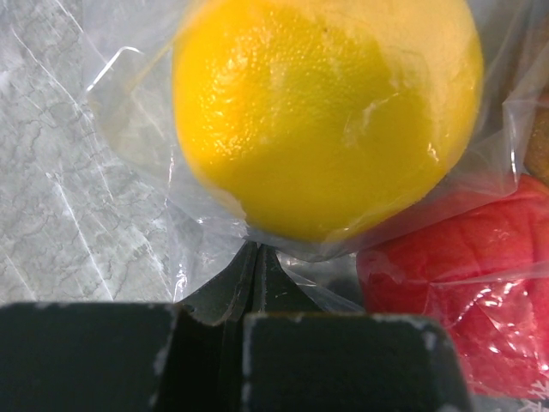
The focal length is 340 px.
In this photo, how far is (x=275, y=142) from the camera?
90mm

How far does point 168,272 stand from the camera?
6.66 inches

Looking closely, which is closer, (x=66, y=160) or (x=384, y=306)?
(x=384, y=306)

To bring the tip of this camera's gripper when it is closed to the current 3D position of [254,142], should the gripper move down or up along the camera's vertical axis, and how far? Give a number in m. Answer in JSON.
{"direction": "up", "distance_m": 0.036}

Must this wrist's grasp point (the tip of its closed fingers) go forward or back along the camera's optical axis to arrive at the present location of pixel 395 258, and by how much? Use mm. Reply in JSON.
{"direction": "back", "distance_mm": 43}

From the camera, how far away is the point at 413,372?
0.03 metres

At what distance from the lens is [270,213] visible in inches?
4.18

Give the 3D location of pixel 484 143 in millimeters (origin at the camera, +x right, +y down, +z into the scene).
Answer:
(72, -22, 114)

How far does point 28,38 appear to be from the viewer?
12.2 cm

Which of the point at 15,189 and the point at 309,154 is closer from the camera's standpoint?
the point at 309,154

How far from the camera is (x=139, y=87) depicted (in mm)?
125

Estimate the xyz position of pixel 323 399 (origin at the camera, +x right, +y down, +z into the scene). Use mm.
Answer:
(4, 16, 29)

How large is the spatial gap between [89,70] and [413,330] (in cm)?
13.9

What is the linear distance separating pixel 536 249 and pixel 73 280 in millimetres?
205

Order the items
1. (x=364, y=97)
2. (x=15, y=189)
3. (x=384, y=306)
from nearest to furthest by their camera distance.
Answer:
(x=364, y=97) < (x=384, y=306) < (x=15, y=189)

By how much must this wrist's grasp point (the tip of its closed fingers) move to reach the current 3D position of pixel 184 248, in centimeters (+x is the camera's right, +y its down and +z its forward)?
(-3.6, 0.2, 1.1)

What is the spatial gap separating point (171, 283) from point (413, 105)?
0.14 meters

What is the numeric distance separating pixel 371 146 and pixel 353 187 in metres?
0.01

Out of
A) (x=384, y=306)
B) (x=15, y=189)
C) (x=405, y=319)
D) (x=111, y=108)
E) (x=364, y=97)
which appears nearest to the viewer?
(x=405, y=319)

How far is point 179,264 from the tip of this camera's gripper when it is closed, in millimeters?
45

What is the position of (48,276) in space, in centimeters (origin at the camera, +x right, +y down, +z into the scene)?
(-12.4, 3.8, 18.4)

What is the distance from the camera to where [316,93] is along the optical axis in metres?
0.08

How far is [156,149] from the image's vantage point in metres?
0.14

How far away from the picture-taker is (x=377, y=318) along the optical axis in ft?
0.11

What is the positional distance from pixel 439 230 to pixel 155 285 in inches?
5.44

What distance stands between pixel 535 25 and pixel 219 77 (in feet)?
0.31

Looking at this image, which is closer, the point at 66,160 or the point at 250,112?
the point at 250,112
